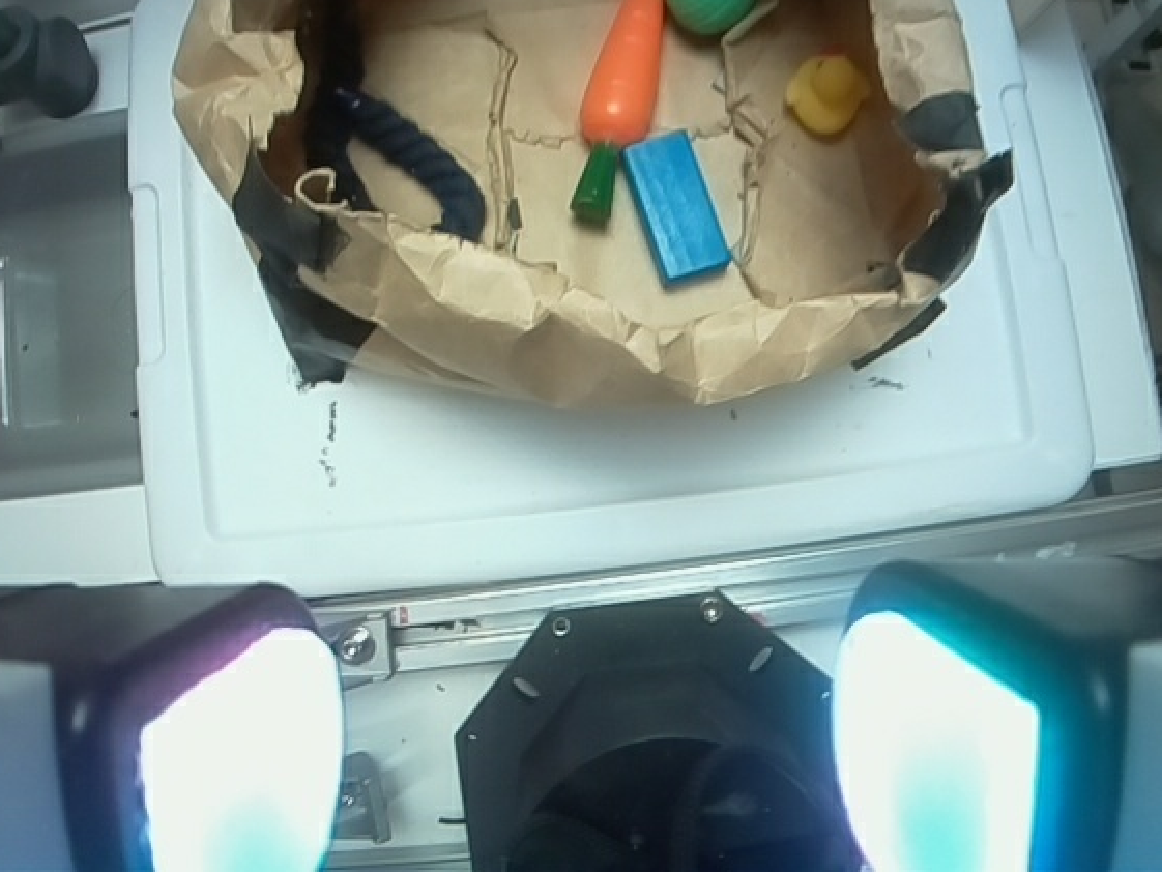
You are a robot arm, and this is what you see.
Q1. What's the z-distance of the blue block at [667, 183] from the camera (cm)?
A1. I'd estimate 28.6cm.

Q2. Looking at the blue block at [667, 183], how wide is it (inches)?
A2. About 1.2in across.

